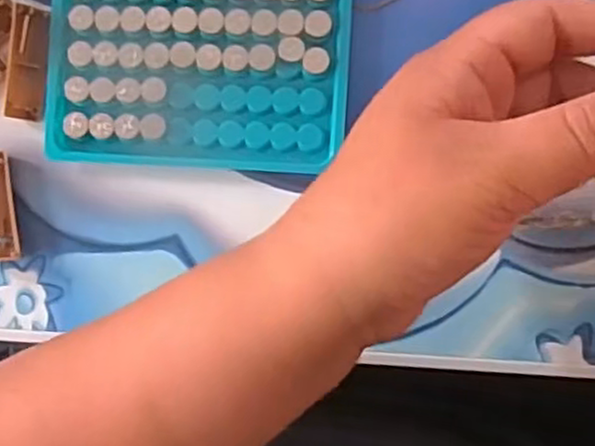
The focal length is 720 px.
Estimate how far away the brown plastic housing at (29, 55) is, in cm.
32.1
